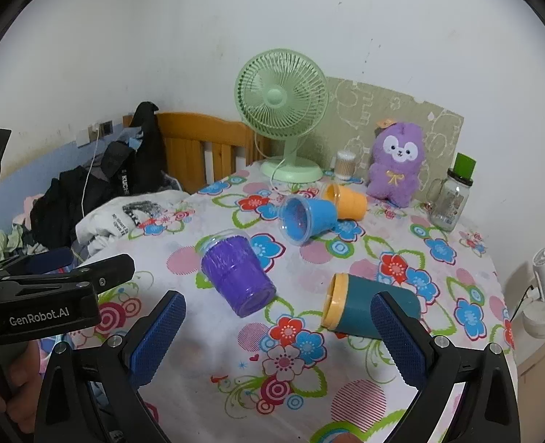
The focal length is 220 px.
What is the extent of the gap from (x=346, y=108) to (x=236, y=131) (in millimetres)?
370

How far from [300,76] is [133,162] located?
0.75 meters

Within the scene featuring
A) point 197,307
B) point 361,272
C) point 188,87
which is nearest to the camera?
point 197,307

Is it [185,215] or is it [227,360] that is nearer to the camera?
[227,360]

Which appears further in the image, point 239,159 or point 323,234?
point 239,159

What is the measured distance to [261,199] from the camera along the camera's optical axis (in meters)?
0.48

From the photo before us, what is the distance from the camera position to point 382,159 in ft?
1.63

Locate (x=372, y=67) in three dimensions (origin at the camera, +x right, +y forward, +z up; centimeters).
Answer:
(26.7, 45.9, 42.1)

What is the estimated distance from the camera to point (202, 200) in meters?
0.46

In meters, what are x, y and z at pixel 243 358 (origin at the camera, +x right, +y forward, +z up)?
(-0.031, 0.198, -0.140)

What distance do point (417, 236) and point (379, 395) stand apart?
344 mm

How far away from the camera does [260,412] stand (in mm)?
149

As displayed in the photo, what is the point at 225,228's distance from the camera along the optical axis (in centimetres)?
38.4

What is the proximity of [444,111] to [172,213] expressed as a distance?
711mm

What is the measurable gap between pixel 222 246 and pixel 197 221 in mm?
179

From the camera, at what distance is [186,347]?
0.20 meters

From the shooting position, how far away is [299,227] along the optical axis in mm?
383

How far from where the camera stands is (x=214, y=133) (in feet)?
2.52

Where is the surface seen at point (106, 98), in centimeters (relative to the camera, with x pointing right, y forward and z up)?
(-116.5, 106.4, 87.2)

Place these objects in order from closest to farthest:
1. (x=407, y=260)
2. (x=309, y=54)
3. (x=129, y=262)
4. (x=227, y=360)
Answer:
(x=129, y=262) → (x=227, y=360) → (x=407, y=260) → (x=309, y=54)

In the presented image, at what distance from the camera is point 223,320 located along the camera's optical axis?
235 mm

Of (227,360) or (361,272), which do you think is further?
(361,272)

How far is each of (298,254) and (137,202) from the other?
534 millimetres
